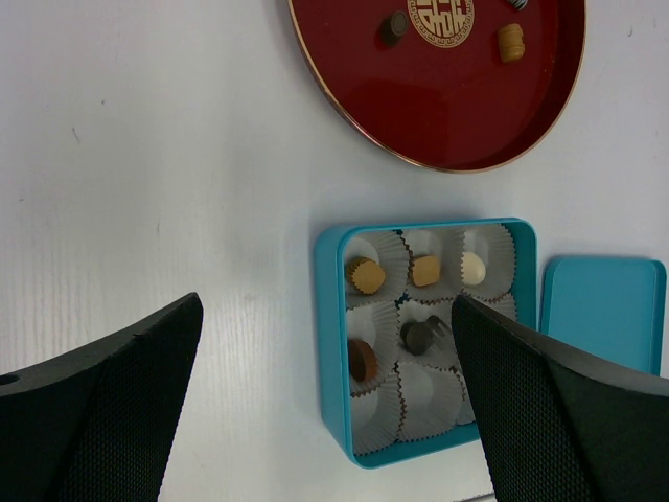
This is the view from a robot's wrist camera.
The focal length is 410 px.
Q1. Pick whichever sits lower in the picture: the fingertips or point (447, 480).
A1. point (447, 480)

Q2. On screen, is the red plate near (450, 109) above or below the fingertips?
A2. above

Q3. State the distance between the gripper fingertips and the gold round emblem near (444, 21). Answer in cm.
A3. 33

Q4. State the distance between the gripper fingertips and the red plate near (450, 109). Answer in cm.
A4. 29

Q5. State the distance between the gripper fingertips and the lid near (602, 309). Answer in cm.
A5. 44

